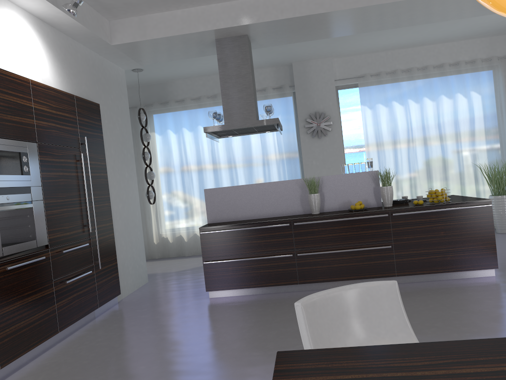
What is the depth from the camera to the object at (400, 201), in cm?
557.9
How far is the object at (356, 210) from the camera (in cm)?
520.6
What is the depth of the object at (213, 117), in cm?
582.9
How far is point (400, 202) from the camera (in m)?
5.569
